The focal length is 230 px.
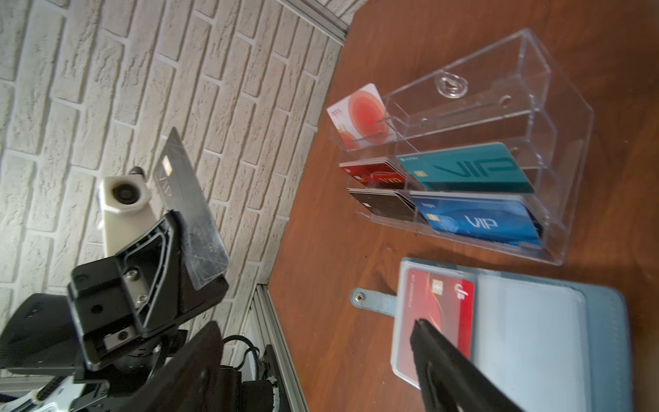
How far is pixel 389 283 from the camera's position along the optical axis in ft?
0.921

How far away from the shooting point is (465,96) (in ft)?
0.534

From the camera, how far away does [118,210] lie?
0.208m

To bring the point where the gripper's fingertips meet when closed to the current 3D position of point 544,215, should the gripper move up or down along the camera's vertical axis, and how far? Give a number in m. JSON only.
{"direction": "up", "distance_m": 0.042}

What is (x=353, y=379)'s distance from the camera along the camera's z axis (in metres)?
0.292

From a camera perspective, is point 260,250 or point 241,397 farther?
point 260,250

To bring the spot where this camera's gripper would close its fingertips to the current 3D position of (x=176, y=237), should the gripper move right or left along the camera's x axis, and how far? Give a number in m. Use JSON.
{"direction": "left", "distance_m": 0.092}

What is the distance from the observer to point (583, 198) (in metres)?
0.153

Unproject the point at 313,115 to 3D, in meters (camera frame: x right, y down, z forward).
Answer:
(-0.009, -0.233, 0.680)

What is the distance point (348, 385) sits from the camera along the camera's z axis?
296 millimetres

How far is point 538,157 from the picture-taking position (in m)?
0.131

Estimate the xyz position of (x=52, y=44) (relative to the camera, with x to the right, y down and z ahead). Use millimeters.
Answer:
(-507, -282, 443)

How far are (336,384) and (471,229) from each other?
266 millimetres

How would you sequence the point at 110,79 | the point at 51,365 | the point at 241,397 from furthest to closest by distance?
the point at 110,79
the point at 241,397
the point at 51,365

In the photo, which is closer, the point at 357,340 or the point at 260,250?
the point at 357,340

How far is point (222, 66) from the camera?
56.3 centimetres

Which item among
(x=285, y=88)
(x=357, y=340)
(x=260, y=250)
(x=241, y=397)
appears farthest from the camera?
(x=260, y=250)

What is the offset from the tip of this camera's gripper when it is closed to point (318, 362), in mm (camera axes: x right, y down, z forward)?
(5, 187, 269)

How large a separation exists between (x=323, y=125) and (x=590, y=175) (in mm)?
486

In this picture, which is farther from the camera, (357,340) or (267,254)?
(267,254)

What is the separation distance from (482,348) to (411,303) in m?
0.059

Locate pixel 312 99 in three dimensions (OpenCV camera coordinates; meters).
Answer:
(-0.011, -0.274, 0.669)

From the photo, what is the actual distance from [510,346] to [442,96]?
165 millimetres

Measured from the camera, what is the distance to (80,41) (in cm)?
45.7

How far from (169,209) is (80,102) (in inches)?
20.98

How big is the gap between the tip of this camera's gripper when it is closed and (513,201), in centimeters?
13.9

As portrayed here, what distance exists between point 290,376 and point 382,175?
38.5cm
